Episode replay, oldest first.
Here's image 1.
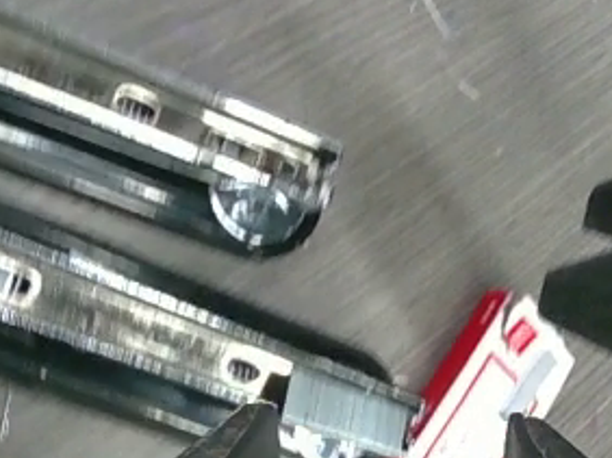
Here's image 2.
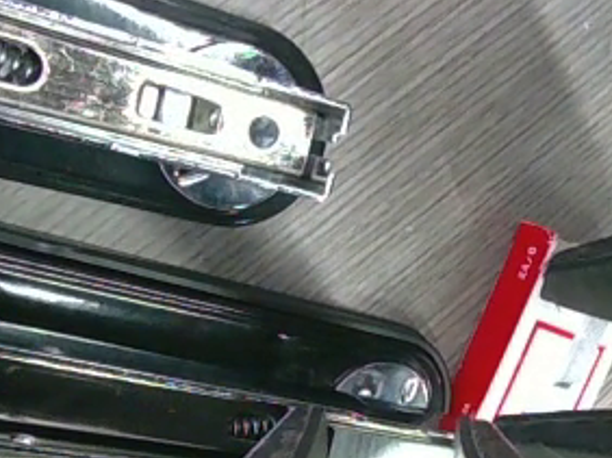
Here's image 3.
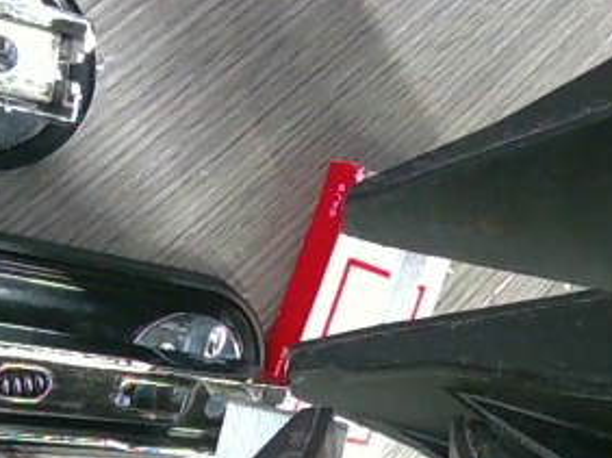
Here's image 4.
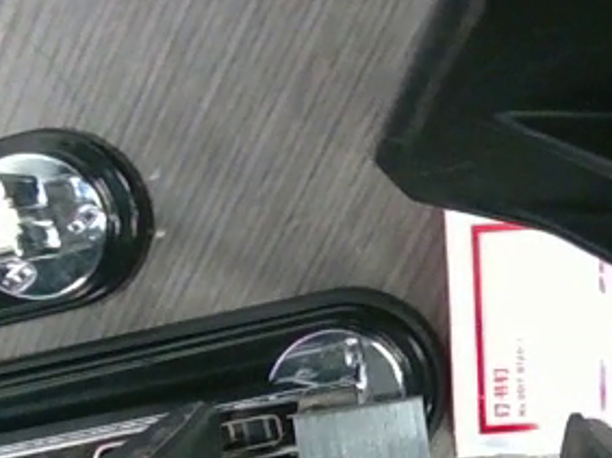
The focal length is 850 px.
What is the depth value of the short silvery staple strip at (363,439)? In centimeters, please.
Roughly 15.5 centimetres.

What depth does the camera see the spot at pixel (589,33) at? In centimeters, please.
Roughly 7.5 centimetres.

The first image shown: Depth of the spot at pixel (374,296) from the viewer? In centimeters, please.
Roughly 25.1 centimetres.

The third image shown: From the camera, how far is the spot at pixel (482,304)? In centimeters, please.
Roughly 24.6 centimetres.

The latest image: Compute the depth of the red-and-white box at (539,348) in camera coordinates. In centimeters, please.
Roughly 16.5 centimetres.

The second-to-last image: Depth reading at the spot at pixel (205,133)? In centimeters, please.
Roughly 18.3 centimetres.

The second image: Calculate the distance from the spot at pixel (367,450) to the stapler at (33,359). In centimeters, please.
Roughly 6.1 centimetres.

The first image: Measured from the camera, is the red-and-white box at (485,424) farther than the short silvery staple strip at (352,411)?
Yes.

